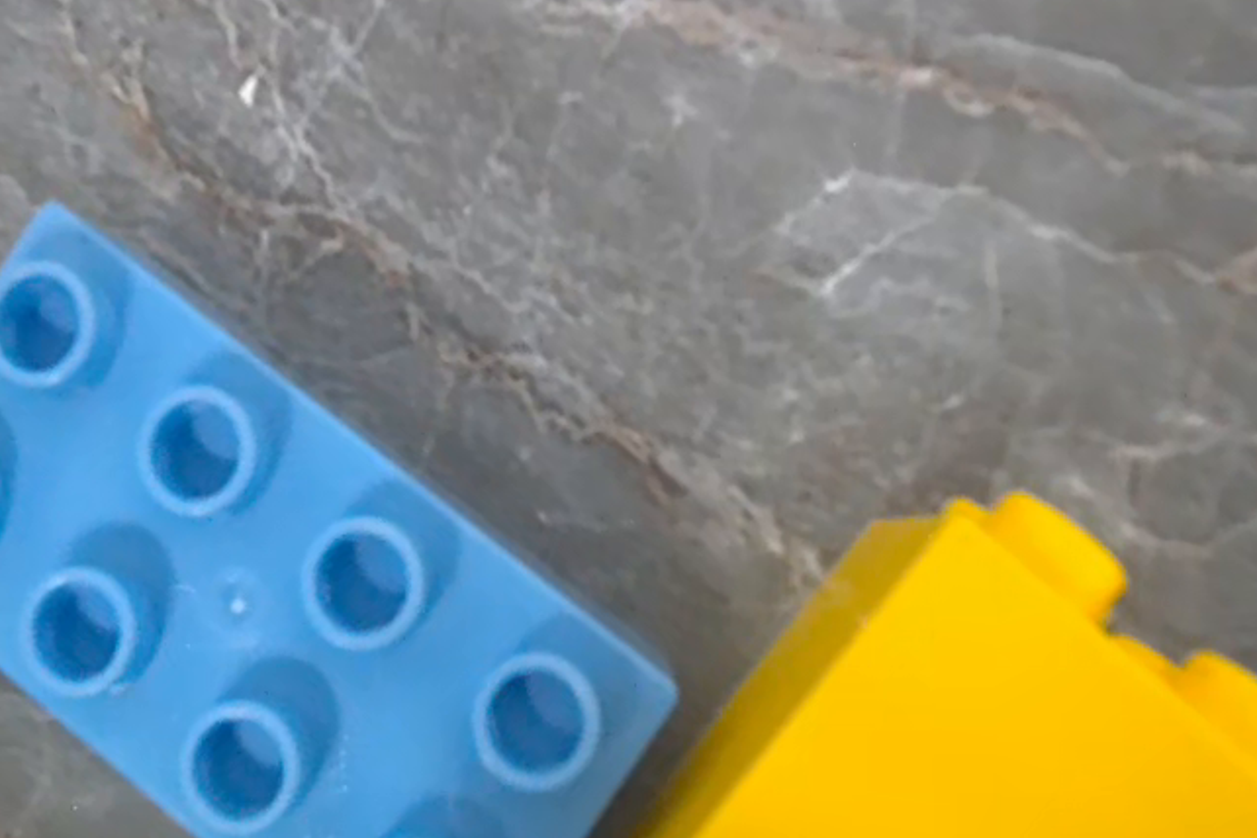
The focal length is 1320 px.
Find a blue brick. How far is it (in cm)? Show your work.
Position in the image: (267, 623)
Edge pixels: (128, 773), (377, 451)
Size in pixels = √((377 − 128)² + (773 − 451)²) = 407 px
Real size ≈ 3.1 cm
Distance from the camera = focal length × real size ÷ size in pixels = 1320 × 3.1 ÷ 407 = 10.1 cm
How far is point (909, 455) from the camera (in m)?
0.116
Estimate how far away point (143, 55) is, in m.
0.128
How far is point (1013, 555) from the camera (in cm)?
8.5
